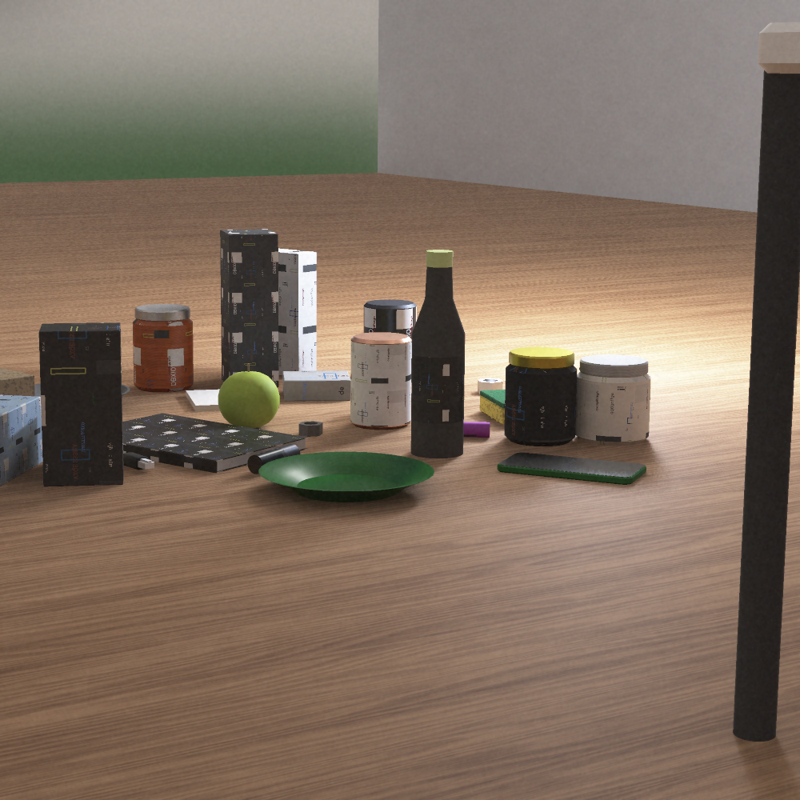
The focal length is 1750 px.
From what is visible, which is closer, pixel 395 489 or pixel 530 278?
pixel 395 489

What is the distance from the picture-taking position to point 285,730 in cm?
115.5

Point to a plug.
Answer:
(137, 461)

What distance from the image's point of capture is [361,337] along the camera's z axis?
2.122 meters

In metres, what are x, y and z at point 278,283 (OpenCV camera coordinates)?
(-0.171, -0.164, 2.463)

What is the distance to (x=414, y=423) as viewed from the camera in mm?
1976

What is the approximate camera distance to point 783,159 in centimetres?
107.3

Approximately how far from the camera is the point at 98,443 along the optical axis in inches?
71.56

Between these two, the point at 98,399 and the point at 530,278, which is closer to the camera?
the point at 98,399

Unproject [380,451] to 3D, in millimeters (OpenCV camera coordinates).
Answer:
(-22, 59, 2000)

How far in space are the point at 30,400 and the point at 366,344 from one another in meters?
0.422

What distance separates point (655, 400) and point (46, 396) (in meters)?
0.880

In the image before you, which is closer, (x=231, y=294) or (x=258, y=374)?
(x=258, y=374)

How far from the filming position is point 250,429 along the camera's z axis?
2.049m

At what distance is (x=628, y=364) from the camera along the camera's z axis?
2029 mm

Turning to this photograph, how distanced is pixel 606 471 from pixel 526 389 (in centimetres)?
18.7

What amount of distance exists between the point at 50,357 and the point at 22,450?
0.132m

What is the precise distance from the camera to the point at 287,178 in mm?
6962

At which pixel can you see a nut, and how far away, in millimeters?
(310, 429), 2075 millimeters
